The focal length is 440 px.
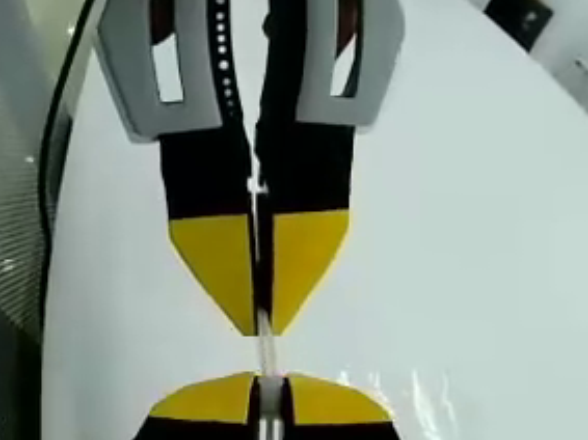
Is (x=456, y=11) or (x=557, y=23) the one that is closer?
(x=456, y=11)

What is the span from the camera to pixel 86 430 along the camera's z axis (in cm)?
17.2

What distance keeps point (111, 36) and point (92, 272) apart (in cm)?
16.3

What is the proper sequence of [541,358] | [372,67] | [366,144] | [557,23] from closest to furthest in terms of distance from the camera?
[372,67], [541,358], [366,144], [557,23]

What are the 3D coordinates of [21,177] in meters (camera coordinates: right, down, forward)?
(-0.172, -0.022, 0.240)

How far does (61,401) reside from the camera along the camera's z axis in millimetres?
175

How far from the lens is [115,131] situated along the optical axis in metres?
0.300

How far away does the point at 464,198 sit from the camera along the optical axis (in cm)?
43.4

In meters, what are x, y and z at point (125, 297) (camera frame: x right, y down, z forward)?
(-0.091, 0.045, 0.226)

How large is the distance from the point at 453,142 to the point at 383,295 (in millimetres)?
287

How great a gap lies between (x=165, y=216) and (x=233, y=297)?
15.4 cm

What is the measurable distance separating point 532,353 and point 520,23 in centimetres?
264.3

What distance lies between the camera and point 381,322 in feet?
0.940

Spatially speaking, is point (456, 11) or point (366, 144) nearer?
point (366, 144)

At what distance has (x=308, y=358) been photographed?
0.814ft

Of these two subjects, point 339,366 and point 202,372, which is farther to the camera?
point 339,366

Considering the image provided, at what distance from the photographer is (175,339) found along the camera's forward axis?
0.223 meters

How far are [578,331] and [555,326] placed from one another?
0.042 m

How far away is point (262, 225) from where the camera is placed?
0.127 metres

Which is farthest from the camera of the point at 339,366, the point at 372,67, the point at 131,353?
the point at 339,366

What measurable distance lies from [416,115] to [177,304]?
0.395 m

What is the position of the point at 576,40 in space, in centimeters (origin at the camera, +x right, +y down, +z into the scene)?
(186.4, -108.2, 224.3)

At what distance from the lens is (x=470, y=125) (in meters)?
0.571
